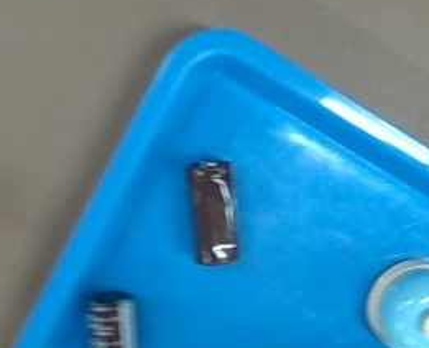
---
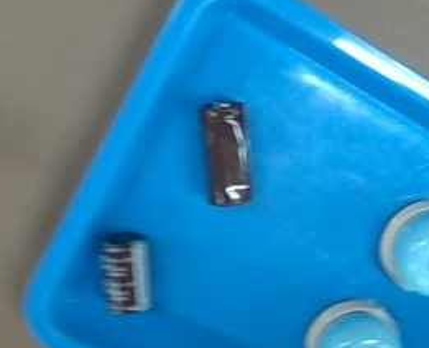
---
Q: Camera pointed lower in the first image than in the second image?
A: no
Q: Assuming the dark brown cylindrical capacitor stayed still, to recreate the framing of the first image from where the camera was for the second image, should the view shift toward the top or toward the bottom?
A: toward the top
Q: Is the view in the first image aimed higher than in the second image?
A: yes
